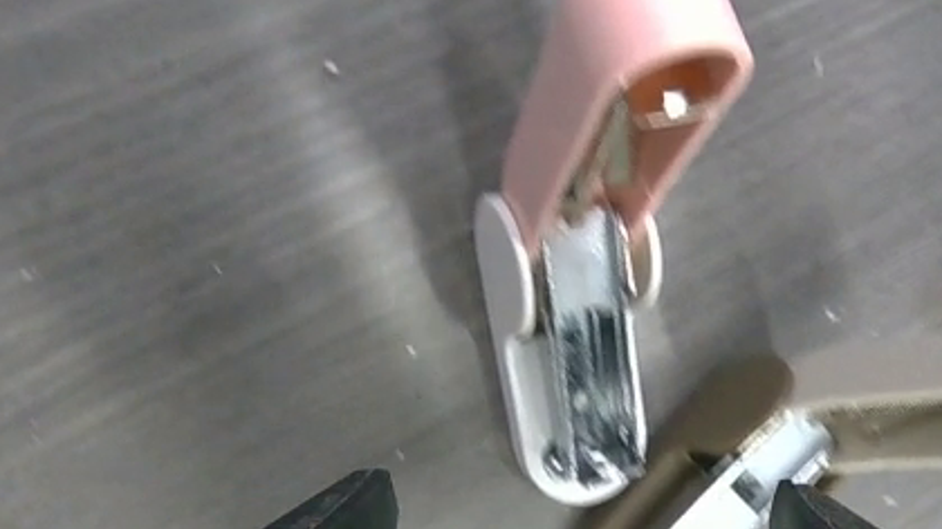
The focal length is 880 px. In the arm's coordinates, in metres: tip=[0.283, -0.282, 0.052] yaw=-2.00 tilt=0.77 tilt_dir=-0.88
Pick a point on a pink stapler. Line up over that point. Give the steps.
Pink stapler: at (644, 63)
Going straight down, the gripper lands at: (520, 447)
Gap right in the picture ≈ -0.005 m (measured in the arm's xy plane; from this camera angle, the point appears right of the landing spot)
Gap up in the picture ≈ 0.065 m
Picture right, in the arm's axes = (cos(yaw), sin(yaw)) = (cos(-2.00), sin(-2.00)) = (-0.416, -0.909)
Picture up, in the arm's axes = (-sin(yaw), cos(yaw)) = (0.909, -0.416)
Move = gap right × picture right + gap up × picture up = -0.005 × (-0.416, -0.909) + 0.065 × (0.909, -0.416) = (0.061, -0.022) m
Goal = tip + move = (0.283, -0.282) + (0.061, -0.022) = (0.344, -0.304) m
Distance to move = √(0.061² + (-0.022)²) = 0.065 m
Lined up before moving (within 0.02 m)? 0.065 ≥ 0.02, so no
